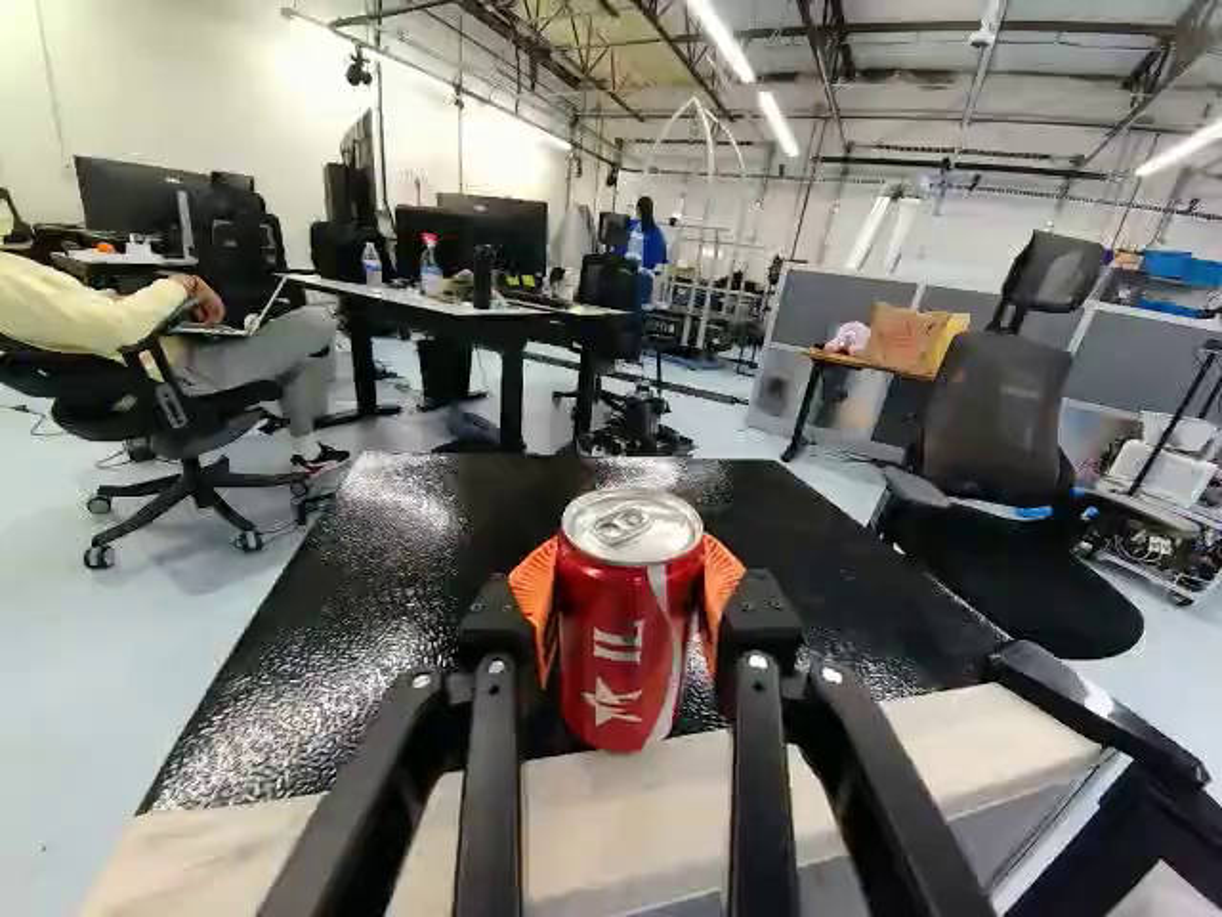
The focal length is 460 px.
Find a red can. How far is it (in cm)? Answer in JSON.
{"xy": [631, 545], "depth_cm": 17.0}
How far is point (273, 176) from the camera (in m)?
5.218
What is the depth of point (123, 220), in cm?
230.6
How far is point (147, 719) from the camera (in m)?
0.943
